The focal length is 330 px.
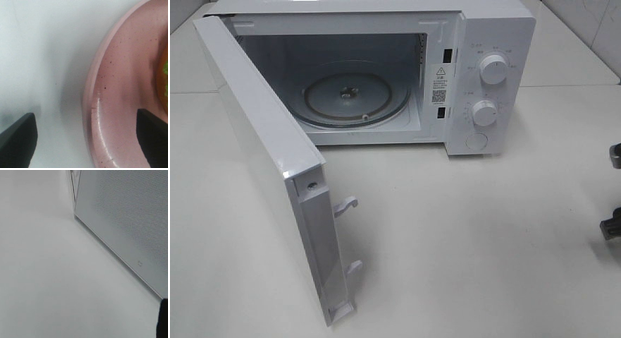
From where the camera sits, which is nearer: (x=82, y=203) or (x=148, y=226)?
(x=148, y=226)

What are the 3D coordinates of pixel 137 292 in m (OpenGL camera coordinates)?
(0.089, -0.064, -0.555)

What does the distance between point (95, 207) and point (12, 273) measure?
0.195 m

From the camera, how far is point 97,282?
561 millimetres

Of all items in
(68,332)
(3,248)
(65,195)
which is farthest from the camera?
(65,195)

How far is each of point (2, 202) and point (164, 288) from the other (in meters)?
0.380

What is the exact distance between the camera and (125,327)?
0.500 metres

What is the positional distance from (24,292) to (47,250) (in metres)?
0.108

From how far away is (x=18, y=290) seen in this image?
526mm

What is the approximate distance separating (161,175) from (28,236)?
28.5cm

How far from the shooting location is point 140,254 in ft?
1.796

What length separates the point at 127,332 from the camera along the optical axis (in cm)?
49.3

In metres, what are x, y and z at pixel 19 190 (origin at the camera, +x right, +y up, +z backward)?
(-0.146, 0.143, -0.733)

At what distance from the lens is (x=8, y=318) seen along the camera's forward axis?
483 millimetres

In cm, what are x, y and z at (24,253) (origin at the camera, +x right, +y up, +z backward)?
(-10.9, 0.1, -59.1)

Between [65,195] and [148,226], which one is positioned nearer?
[148,226]

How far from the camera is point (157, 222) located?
48.0 cm

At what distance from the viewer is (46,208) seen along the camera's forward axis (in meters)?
0.697

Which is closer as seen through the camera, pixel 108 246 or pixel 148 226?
pixel 148 226

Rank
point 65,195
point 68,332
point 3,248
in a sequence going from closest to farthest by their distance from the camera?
point 68,332 → point 3,248 → point 65,195

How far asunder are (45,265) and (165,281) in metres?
0.202

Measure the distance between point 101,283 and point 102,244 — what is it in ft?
0.326

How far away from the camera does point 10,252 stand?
1.927 feet
